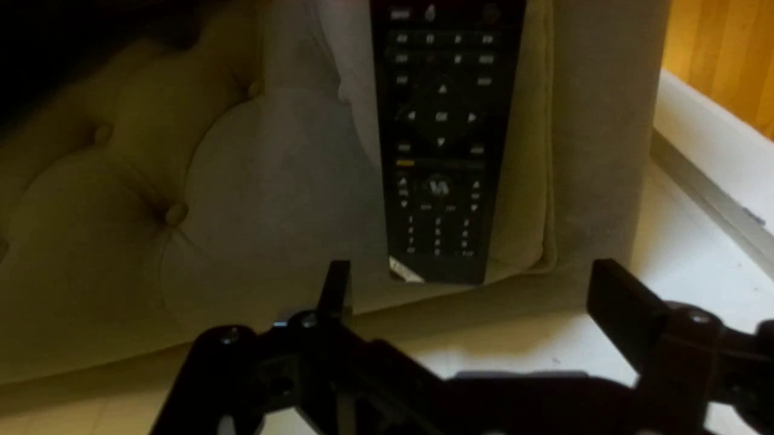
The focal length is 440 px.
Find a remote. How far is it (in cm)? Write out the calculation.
Location: (444, 144)
Endpoints: (380, 142), (505, 142)
Size in the image = 505 - 380 = 125 px
Actual size ≈ 5.4 cm
Depth = focal length * actual size / size in the image = 440 * 5.4 / 125 = 19.0 cm
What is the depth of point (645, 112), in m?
0.253
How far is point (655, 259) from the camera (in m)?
0.400
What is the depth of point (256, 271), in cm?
28.3
